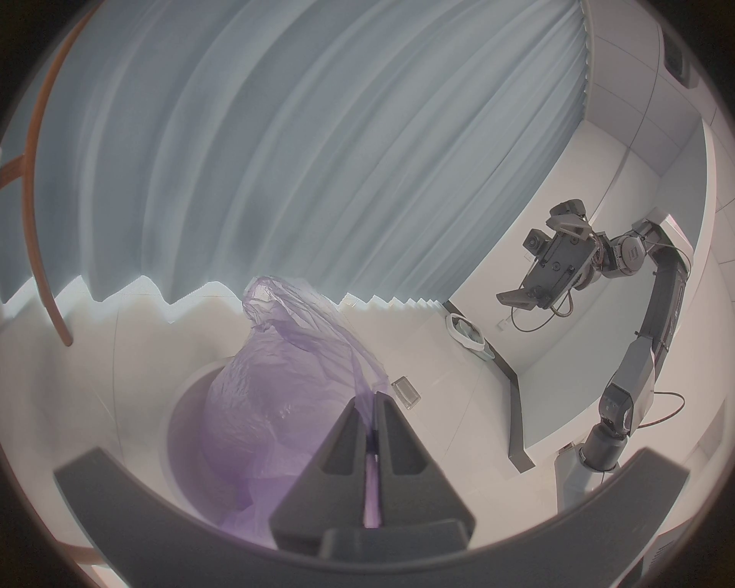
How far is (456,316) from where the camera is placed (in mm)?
1755

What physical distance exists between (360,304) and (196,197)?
856 millimetres

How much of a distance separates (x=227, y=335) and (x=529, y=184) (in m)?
2.080

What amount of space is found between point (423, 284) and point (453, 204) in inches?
22.80

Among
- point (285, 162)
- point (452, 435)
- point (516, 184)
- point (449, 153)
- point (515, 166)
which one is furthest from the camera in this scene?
point (516, 184)

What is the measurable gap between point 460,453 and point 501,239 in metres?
1.835

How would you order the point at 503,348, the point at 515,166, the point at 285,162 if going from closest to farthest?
the point at 285,162 < the point at 515,166 < the point at 503,348

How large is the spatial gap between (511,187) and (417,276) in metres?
0.896

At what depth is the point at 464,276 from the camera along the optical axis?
1773 millimetres

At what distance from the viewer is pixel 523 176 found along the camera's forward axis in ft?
3.365

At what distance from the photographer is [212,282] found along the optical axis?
1.726 ft

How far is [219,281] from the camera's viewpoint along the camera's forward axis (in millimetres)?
529

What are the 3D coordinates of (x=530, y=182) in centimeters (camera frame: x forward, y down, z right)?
(115.8, -88.8, 129.1)

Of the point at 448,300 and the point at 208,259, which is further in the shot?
the point at 448,300

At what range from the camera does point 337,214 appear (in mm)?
575

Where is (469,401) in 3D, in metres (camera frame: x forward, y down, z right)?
(0.910, 0.572, 0.544)

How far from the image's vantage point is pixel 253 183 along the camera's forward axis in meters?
0.405

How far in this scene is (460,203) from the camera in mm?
880

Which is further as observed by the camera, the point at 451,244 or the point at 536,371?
the point at 536,371

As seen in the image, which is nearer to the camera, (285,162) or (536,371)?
(285,162)

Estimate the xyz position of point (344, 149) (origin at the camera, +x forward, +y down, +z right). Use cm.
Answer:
(47.4, -40.3, -6.2)

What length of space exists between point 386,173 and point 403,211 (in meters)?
0.178

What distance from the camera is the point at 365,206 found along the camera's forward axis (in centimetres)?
57.5
